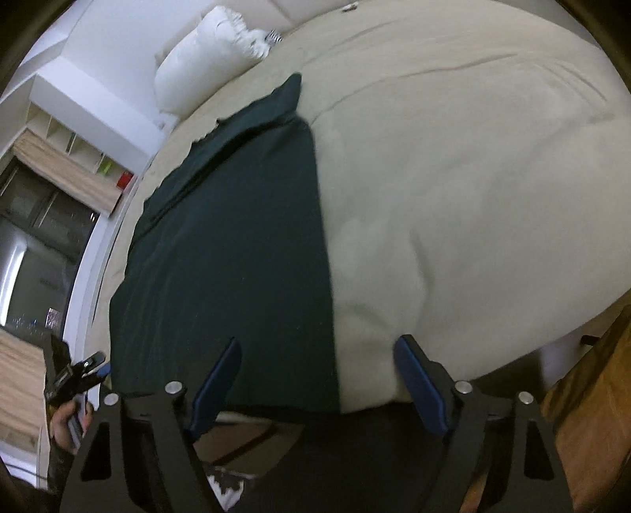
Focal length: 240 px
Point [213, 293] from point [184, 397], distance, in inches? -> 4.8
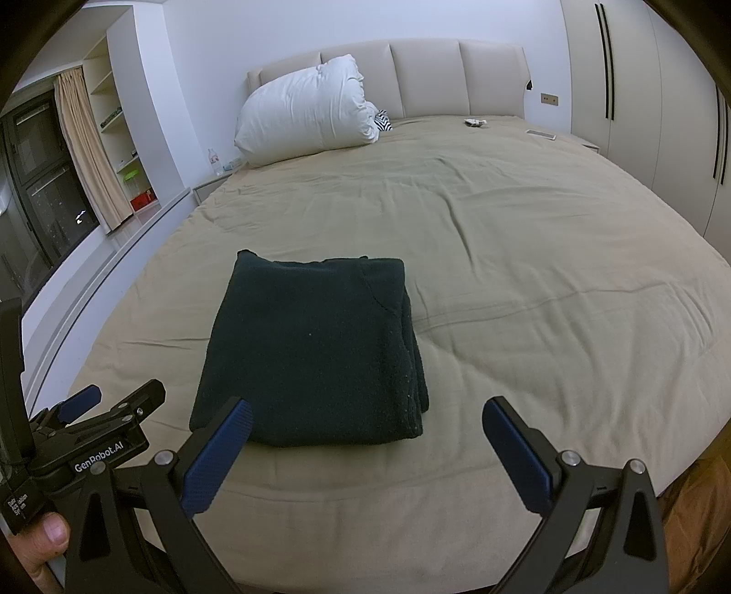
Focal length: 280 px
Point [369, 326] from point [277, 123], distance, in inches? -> 41.0
